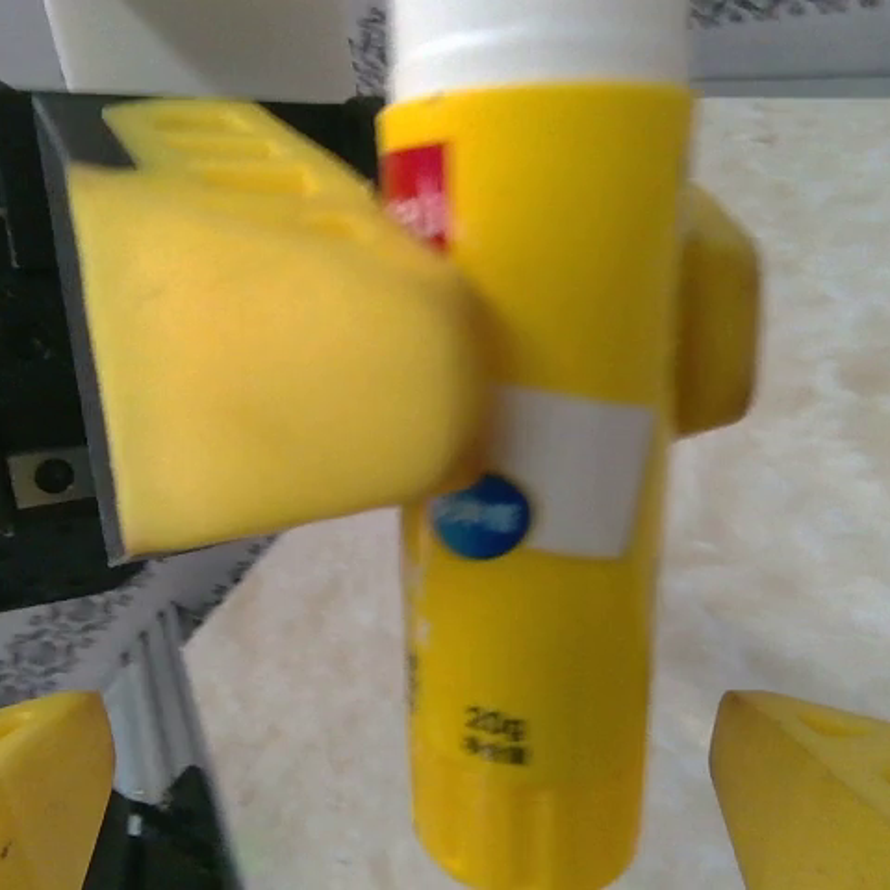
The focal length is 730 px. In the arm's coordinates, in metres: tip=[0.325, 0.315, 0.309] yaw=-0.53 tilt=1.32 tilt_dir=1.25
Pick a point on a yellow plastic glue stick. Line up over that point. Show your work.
Yellow plastic glue stick: at (538, 121)
Where the gripper would land: (413, 728)
Error right in the picture ~ 0.051 m
Error up in the picture ~ 0.009 m
Picture right, in the arm's axes = (cos(yaw), sin(yaw)) = (cos(-0.53), sin(-0.53)) = (0.863, -0.506)
Picture up, in the arm's axes = (-sin(yaw), cos(yaw)) = (0.506, 0.863)
Move = error right * picture right + error up * picture up = 0.051 * (0.863, -0.506) + 0.009 * (0.506, 0.863) = (0.049, -0.018) m
New position = tip + move = (0.325, 0.315) + (0.049, -0.018) = (0.374, 0.297) m
Distance to move = sqrt(0.049**2 + (-0.018)**2) = 0.052 m
Lined up to begin with (within 0.02 m)? 0.052 >= 0.02, so no
